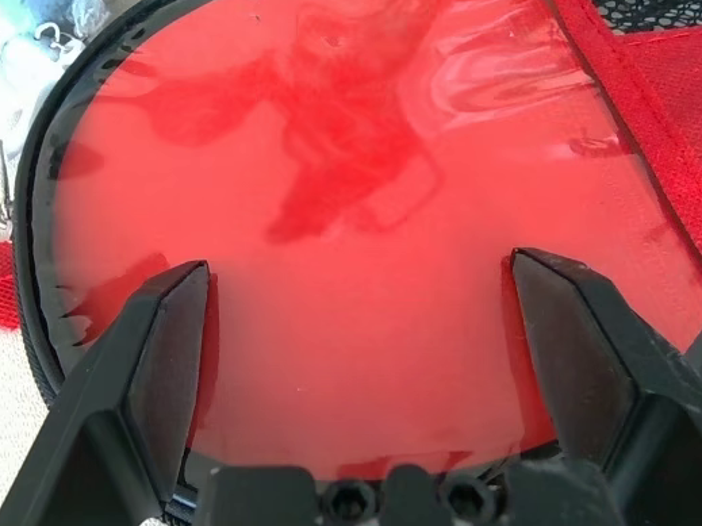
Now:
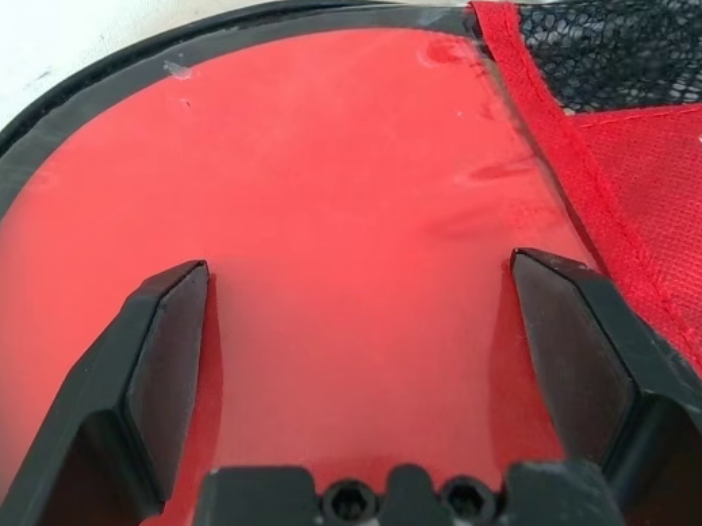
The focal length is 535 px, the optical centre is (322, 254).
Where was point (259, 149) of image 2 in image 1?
[322, 65]
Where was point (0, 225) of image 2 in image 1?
[86, 128]
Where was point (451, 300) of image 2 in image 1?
[501, 199]
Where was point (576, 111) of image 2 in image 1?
[625, 31]
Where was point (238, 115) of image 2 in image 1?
[303, 35]
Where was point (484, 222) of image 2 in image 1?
[534, 132]
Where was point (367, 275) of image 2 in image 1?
[423, 176]
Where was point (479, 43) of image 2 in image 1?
out of view
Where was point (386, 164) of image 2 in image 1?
[441, 80]
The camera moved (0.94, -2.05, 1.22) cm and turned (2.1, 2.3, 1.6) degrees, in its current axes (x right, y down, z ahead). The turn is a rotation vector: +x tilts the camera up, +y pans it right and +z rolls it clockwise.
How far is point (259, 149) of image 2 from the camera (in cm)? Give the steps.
In image 1: (322, 65)
Lens distortion: small
Without the rotation = (322, 65) rotated by (-2.1, -2.3, -1.6) degrees = (296, 87)
Shift in y = 87 - 149 = -62 px
Pixels from centre = 87 - 254 = -167 px
Depth = (focal length * move down - pixels from centre * move ahead) / shift = (535 * (-2.05) - (-167) * 1.22) / (-62) = (-1096.75 - (-203.74)) / (-62) = -893.01 / (-62) = 14.4 cm
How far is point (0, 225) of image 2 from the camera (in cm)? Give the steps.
In image 1: (86, 128)
Lens distortion: small
Without the rotation = (86, 128) rotated by (-2.1, -2.3, -1.6) degrees = (59, 153)
Shift in y = 153 - 225 = -72 px
Pixels from centre = 153 - 254 = -101 px
Depth = (focal length * move down - pixels from centre * move ahead) / shift = (535 * (-2.05) - (-101) * 1.22) / (-72) = (-1096.75 - (-123.22)) / (-72) = -973.53 / (-72) = 13.5 cm
